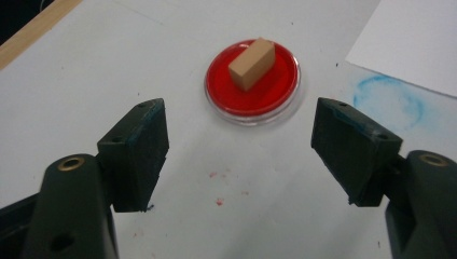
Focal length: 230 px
A grasp on the small tan wooden block requires a jaw opening of about 23 millimetres.
The small tan wooden block has a depth from the camera of 169 millimetres.
The camera sees the round red ink dish at a depth of 189 millimetres.
